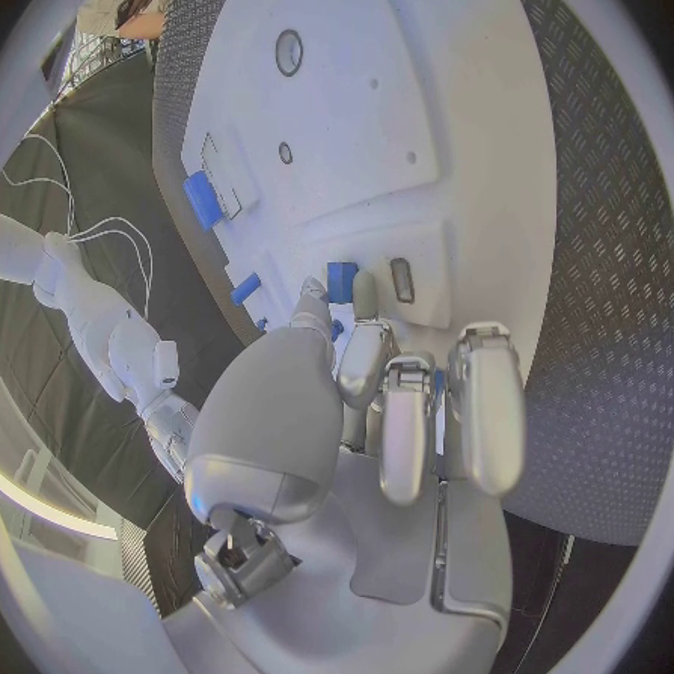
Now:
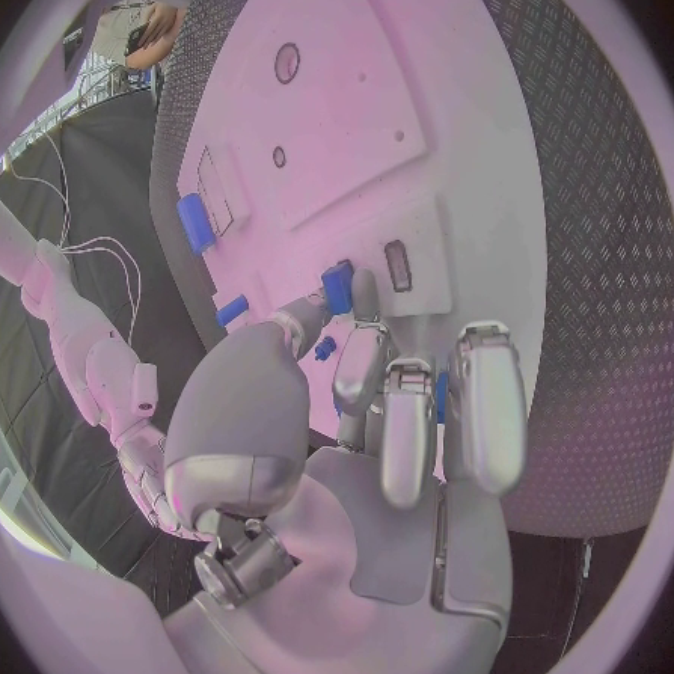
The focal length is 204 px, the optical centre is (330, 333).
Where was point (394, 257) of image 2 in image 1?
[398, 271]
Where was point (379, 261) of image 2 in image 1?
[383, 270]
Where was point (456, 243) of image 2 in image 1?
[459, 268]
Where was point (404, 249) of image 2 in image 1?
[409, 267]
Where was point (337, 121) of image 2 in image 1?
[345, 128]
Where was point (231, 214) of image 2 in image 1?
[239, 204]
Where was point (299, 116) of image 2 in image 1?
[304, 115]
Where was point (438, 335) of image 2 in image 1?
[436, 340]
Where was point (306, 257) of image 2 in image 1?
[316, 251]
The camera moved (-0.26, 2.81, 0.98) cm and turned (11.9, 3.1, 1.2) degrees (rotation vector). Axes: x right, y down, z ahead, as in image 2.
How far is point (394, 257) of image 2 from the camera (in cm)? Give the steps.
Match in image 1: (398, 271)
Lens distortion: too large to triangulate
Estimated depth ≈ 10.5 cm
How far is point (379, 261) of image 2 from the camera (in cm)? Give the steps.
Match in image 1: (383, 270)
Lens distortion: too large to triangulate
Estimated depth ≈ 11.3 cm
